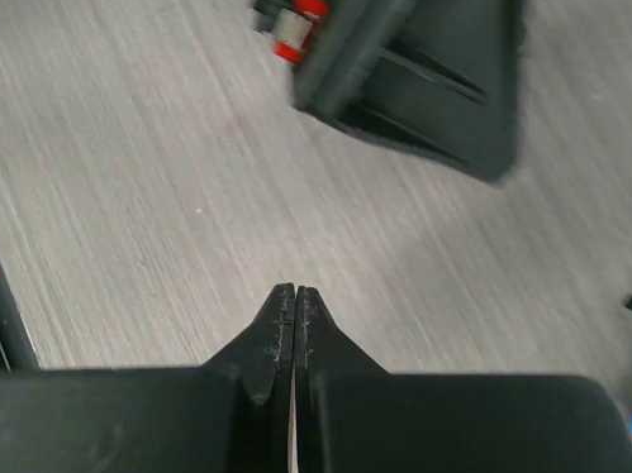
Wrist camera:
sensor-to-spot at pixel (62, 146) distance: 37.8 cm
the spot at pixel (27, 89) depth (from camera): 38.6 cm
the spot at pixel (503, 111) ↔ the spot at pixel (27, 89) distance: 37.8 cm
